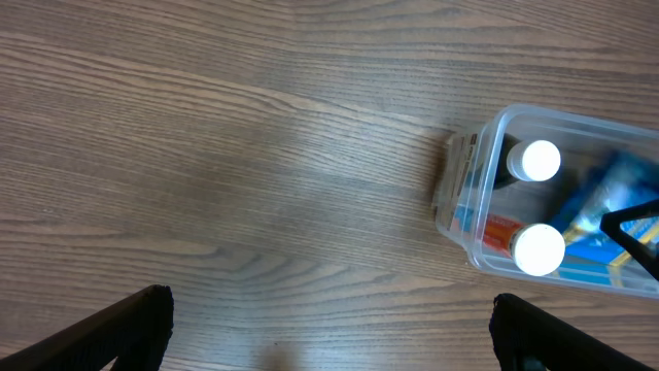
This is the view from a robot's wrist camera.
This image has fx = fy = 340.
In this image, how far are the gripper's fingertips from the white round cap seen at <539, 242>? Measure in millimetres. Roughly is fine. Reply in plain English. The separation between the fingertips and the white round cap seen at <539, 242> measures 181 mm.
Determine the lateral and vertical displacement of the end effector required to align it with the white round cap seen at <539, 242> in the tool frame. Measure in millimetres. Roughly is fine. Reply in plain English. The in-plane displacement from the gripper axis to the white round cap seen at <539, 242> amounts to 135 mm right and 55 mm down.
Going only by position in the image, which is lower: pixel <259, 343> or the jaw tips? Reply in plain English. Pixel <259, 343> is lower in the image.
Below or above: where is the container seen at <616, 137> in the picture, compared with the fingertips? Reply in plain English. The container seen at <616, 137> appears above the fingertips in the picture.
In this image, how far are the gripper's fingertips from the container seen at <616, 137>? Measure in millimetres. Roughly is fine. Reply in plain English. The separation between the fingertips and the container seen at <616, 137> measures 311 mm.
